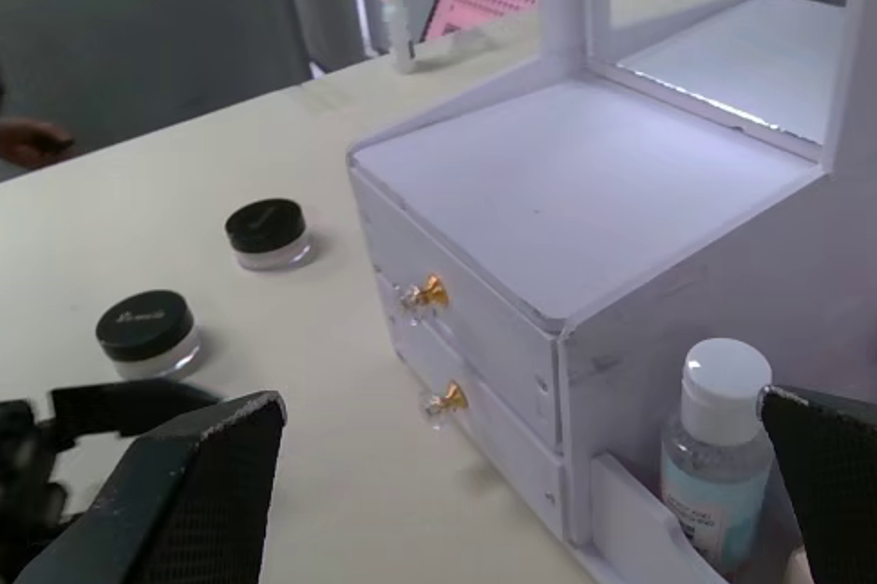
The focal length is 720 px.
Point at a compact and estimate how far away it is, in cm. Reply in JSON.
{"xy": [149, 337], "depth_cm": 39.8}
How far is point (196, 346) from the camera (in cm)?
42.0
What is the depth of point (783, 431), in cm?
9.6
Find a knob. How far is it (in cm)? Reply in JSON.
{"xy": [418, 299], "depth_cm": 28.0}
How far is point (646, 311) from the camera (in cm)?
21.6
